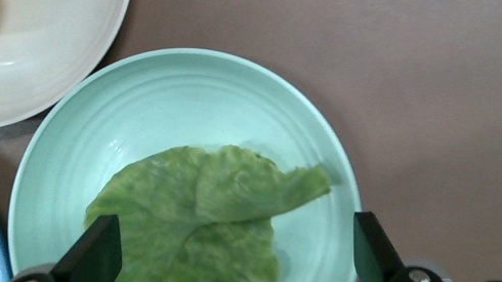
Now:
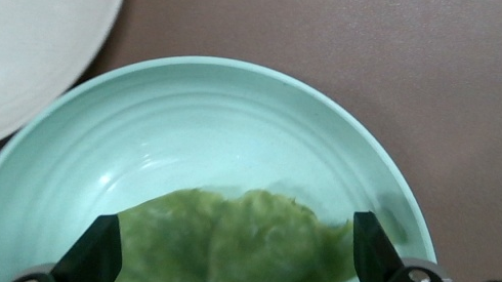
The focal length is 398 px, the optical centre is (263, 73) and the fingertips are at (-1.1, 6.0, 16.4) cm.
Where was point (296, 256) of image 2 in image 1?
[258, 192]
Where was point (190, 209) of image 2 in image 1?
[182, 161]
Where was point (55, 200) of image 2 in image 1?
[82, 156]
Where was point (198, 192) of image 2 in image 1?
[187, 148]
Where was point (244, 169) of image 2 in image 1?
[222, 131]
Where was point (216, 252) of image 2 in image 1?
[201, 190]
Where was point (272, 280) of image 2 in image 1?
[241, 208]
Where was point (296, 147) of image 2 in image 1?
[261, 114]
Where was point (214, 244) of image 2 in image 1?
[199, 185]
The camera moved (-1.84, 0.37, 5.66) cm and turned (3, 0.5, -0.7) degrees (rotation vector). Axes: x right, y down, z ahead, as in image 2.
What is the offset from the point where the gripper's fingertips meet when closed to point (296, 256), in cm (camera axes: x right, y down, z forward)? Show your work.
Match in image 1: (258, 192)
Lens distortion: small
Corrected for the turn = (258, 192) rotated by (-3, -0.5, 0.7) degrees = (253, 215)
Shift in x = 253 - 296 = -43 px
Pixels from centre = 253 - 263 = -10 px
Depth = (focal length × move right - pixels from centre × move ahead) / shift = (398 × (-1.84) - (-10) × 5.66) / (-43) = (-732.32 - (-56.6)) / (-43) = -675.72 / (-43) = 15.7 cm
Right of the camera = (x - centre x) × depth / focal length = (296 - 263) × 15.7 / 398 = 1.3 cm
Down from the camera = (y - centre y) × depth / focal length = (256 - 73) × 15.7 / 398 = 7.2 cm
Offset = (right, down, depth) - fingertips = (1.3, 7.2, 15.7) - (-1.1, 6.0, 16.4) = (2.4, 1.2, -0.7) cm
Between the fingers? maybe
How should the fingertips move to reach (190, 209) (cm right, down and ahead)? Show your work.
Match in image 1: (182, 161)
Lens distortion: small
Corrected for the turn = (182, 161) rotated by (-3, -0.5, 0.7) degrees = (176, 182)
Shift in y = 182 - 209 = -27 px
Pixels from centre = 182 - 73 = 109 px
Depth = (focal length × move down - pixels from centre × move ahead) / shift = (398 × 0.37 - 109 × 5.66) / (-27) = (147.26 - 616.94) / (-27) = -469.68 / (-27) = 17.4 cm
Right of the camera = (x - centre x) × depth / focal length = (190 - 263) × 17.4 / 398 = -3.2 cm
Down from the camera = (y - centre y) × depth / focal length = (209 - 73) × 17.4 / 398 = 5.9 cm
Offset = (right, down, depth) - fingertips = (-3.2, 5.9, 17.4) - (-1.1, 6.0, 16.4) = (-2.1, -0.1, 1.0) cm
Between the fingers? maybe
